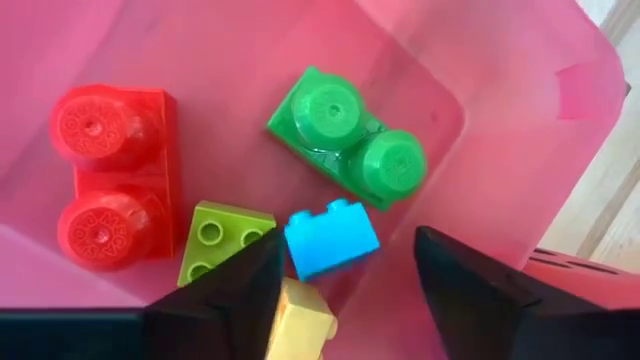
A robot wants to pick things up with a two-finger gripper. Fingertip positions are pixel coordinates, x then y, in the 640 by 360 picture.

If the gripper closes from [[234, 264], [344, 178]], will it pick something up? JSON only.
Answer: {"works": false, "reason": "finger_hits_object"}

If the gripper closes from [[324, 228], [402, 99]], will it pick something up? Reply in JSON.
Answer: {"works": true}

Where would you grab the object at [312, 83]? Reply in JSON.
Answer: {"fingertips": [[287, 204], [384, 82]]}

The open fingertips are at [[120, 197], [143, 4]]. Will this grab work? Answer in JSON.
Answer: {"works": false, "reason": "finger_hits_object"}

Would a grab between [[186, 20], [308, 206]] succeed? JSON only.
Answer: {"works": false, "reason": "misses"}

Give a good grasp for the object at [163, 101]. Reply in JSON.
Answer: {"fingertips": [[103, 83], [207, 275]]}

